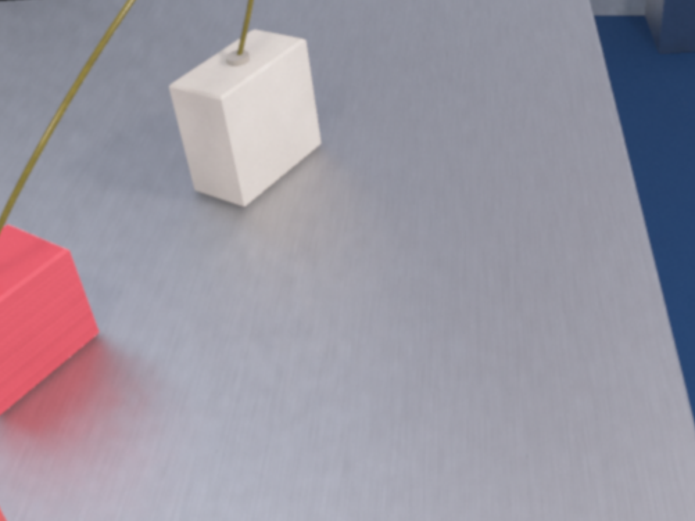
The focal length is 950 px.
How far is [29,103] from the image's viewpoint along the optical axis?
0.988 metres

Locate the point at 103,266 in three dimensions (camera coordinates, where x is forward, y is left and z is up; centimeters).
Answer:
(74.5, 19.4, -0.5)

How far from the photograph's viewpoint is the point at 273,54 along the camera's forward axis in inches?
30.37

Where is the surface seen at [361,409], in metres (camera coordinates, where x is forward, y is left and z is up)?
(0.597, -0.008, -0.094)

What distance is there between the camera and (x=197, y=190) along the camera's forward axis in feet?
2.666

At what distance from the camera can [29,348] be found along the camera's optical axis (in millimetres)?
629

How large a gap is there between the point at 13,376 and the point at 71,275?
0.078m

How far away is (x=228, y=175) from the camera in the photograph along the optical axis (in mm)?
774

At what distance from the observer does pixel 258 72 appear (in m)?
0.752

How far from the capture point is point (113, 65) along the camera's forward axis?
3.401 ft

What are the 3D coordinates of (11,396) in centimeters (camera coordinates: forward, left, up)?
(62.8, 22.6, -9.2)

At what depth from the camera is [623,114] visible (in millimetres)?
2461

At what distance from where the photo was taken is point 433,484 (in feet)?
1.792
